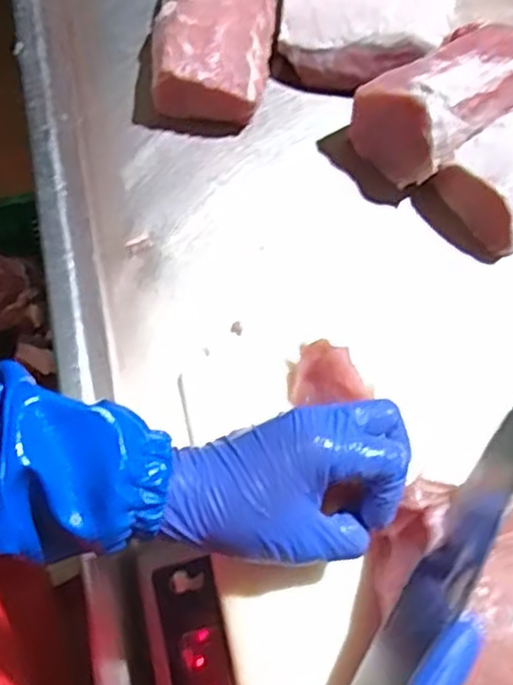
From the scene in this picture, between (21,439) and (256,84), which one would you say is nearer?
(21,439)

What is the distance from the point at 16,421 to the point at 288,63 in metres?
0.49

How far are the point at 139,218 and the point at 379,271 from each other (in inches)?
8.52

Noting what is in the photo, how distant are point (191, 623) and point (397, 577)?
6.20 inches

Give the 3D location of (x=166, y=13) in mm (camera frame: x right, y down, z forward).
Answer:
(-84, -297, 673)

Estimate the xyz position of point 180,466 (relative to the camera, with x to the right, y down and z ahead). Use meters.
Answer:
(-0.040, 0.065, 0.379)

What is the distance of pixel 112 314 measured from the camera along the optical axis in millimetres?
614

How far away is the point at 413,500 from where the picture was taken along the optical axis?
1.337 ft

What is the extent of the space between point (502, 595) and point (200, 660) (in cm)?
20.6

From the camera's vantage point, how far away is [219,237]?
65.4 cm

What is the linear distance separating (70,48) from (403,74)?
0.31 m

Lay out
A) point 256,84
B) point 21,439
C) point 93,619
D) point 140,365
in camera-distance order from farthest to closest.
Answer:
point 256,84 > point 140,365 > point 93,619 > point 21,439

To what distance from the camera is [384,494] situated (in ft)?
1.26

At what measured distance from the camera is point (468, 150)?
2.147 ft

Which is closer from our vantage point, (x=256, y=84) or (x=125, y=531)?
(x=125, y=531)

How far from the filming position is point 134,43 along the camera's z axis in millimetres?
723

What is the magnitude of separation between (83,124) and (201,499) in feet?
1.39

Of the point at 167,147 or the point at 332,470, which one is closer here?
the point at 332,470

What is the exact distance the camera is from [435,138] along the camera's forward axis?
62.8 centimetres

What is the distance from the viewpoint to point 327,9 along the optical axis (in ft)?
2.27

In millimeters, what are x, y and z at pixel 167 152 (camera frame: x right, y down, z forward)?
(-84, -175, 680)

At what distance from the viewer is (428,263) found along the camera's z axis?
676mm

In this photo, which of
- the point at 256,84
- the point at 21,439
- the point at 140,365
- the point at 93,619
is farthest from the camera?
the point at 256,84
